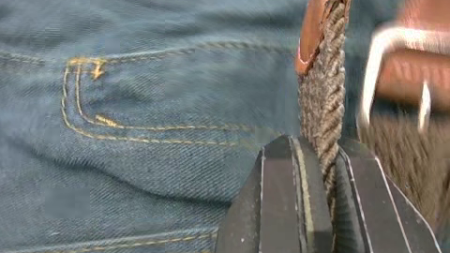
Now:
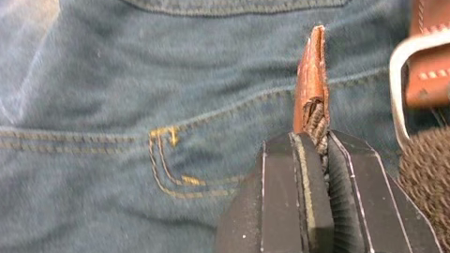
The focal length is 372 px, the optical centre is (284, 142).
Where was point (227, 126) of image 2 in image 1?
[165, 68]
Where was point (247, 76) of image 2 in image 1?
[203, 23]
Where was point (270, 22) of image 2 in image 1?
out of view
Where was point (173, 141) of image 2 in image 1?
[96, 73]
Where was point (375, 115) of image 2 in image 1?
hidden
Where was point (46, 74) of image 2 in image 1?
out of view
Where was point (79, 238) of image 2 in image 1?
out of view
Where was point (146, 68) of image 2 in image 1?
out of view
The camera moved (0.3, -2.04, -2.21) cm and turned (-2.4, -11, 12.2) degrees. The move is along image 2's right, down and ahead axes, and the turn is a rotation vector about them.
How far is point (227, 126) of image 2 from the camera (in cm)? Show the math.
Same point in image 1: (165, 68)
Lens distortion: small
Corrected for the turn = (165, 68) rotated by (2.4, 11, -12.2) degrees = (225, 74)
Shift in y = 74 − 126 = -52 px
Pixels from centre = 74 − 142 = -68 px
Depth = (focal length × move down − pixels from centre × move ahead) / shift = (372 × (-2.04) − (-68) × (-2.21)) / (-52) = (-758.88 − 150.28) / (-52) = -909.16 / (-52) = 17.5 cm
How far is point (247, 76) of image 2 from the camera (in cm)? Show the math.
Same point in image 1: (203, 23)
Lens distortion: small
Corrected for the turn = (203, 23) rotated by (2.4, 11, -12.2) degrees = (250, 22)
Shift in y = 22 − 76 = -54 px
Pixels from centre = 22 − 142 = -120 px
Depth = (focal length × move down − pixels from centre × move ahead) / shift = (372 × (-2.04) − (-120) × (-2.21)) / (-54) = (-758.88 − 265.2) / (-54) = -1024.08 / (-54) = 19.0 cm
